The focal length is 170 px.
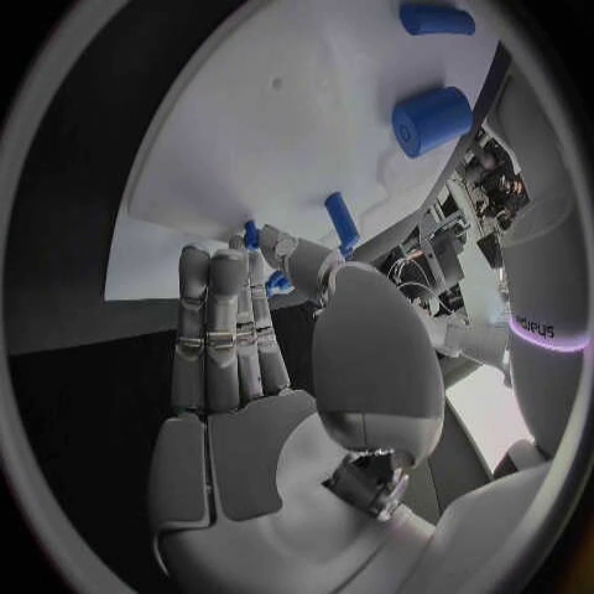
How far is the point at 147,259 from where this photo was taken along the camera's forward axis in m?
0.100

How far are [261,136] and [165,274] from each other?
129 mm

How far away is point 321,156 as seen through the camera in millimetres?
93

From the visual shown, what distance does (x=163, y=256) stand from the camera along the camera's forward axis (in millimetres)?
109

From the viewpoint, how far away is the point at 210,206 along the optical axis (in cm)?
8.4

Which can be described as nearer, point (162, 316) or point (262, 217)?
point (262, 217)

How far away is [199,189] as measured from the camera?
71 millimetres

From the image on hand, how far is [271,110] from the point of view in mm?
56

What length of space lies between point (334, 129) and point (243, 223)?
3.10 inches

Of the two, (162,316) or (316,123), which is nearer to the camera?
(316,123)

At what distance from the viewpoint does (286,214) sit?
0.129 metres

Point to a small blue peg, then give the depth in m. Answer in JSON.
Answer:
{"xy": [256, 236], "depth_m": 0.109}

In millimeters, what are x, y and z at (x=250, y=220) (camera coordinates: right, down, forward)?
(-30, -44, 113)

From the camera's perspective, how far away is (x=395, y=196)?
0.192 m

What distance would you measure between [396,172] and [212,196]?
0.601 ft

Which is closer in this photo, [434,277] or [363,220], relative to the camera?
[363,220]

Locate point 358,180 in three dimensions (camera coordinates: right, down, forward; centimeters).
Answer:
(6.1, -8.7, 13.4)
